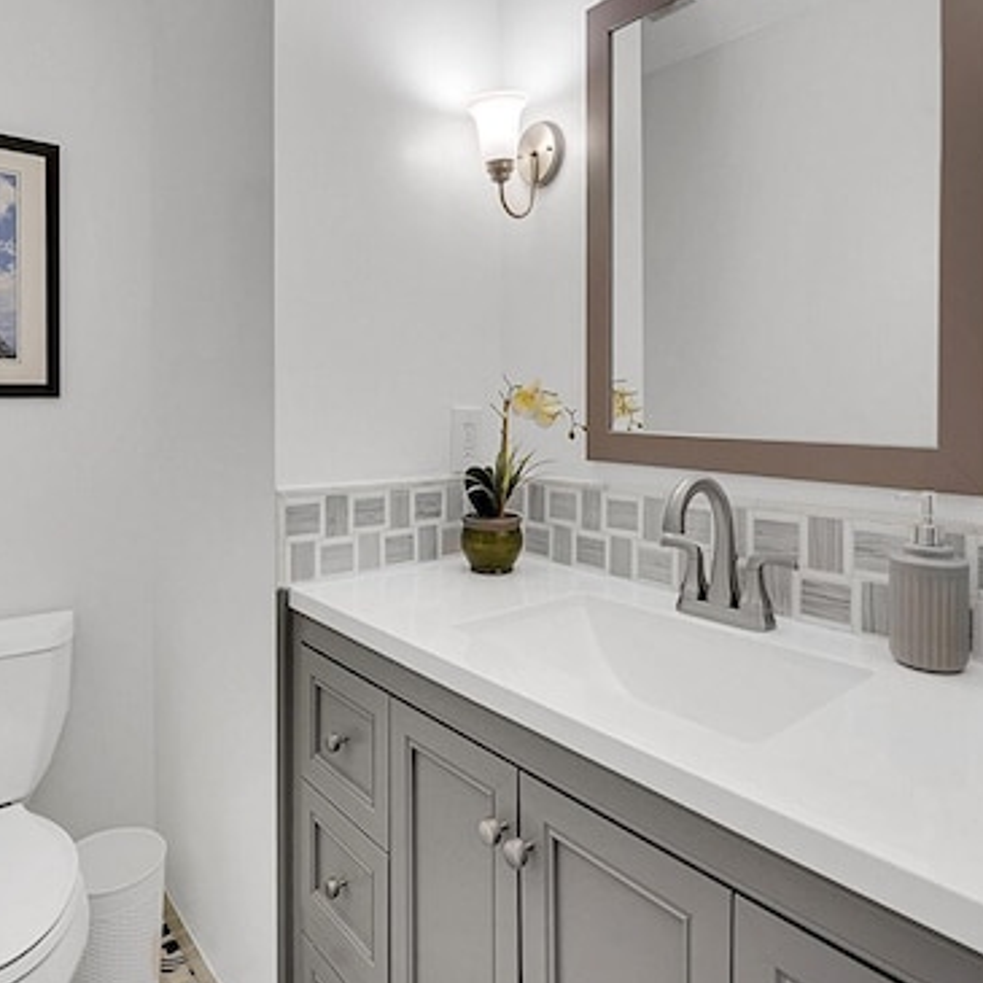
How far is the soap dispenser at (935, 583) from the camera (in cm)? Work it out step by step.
Edge pixels: (929, 493), (929, 674)
Physical size ≈ 22.8 cm
Apparent size = 674 − 493 = 181 px
Focal length ≈ 750 px
Depth = focal length × physical size ÷ apparent size = 750 × 22.8 ÷ 181 = 94.5 cm
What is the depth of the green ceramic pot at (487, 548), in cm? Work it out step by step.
Edge pixels: (460, 544), (523, 544)
Physical size ≈ 12.1 cm
Apparent size = 523 − 460 = 63 px
Depth = focal length × physical size ÷ apparent size = 750 × 12.1 ÷ 63 = 144.0 cm
